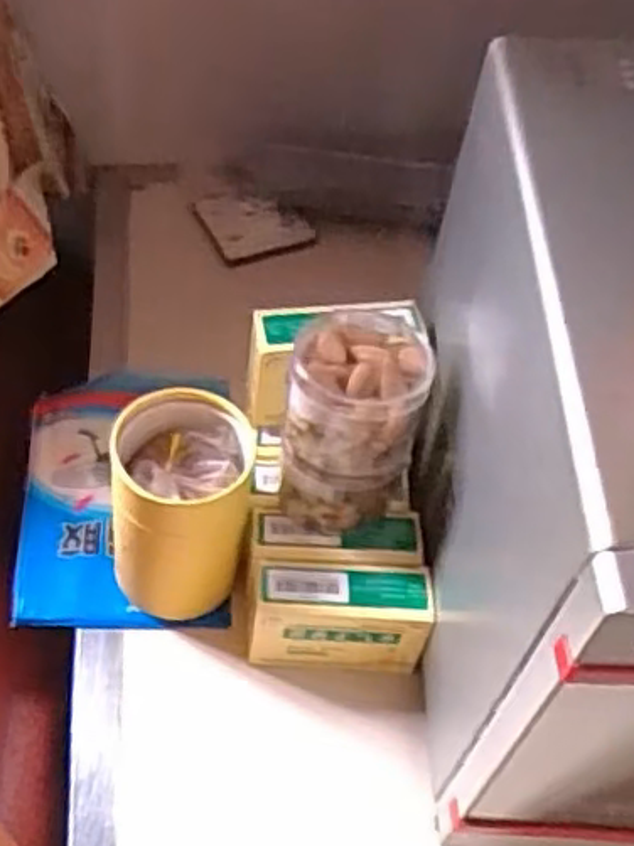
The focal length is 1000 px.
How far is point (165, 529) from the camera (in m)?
0.585
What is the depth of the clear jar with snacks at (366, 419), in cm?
58.4
